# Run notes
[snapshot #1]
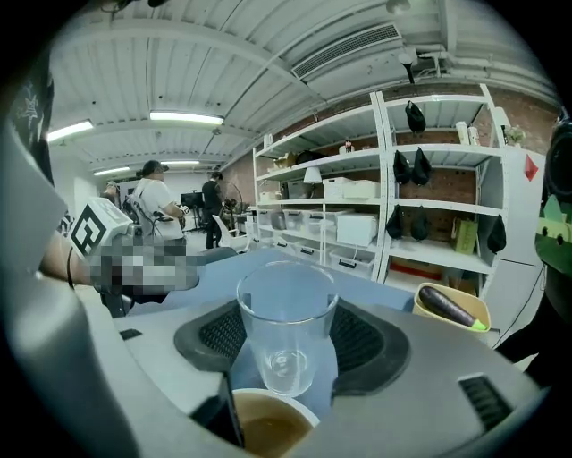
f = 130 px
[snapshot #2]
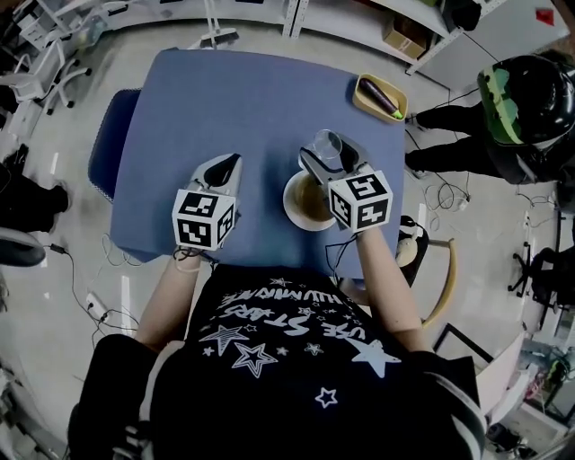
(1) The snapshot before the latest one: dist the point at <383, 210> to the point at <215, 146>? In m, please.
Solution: 4.7
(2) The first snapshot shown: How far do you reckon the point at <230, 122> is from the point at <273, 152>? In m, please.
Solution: 1.6
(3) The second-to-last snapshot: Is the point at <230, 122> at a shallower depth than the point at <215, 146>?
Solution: Yes
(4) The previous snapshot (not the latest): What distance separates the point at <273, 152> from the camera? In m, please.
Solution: 2.0
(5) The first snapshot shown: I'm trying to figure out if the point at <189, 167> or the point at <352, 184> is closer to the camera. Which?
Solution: point at <352, 184>
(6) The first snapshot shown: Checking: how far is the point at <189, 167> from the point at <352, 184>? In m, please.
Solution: 6.2
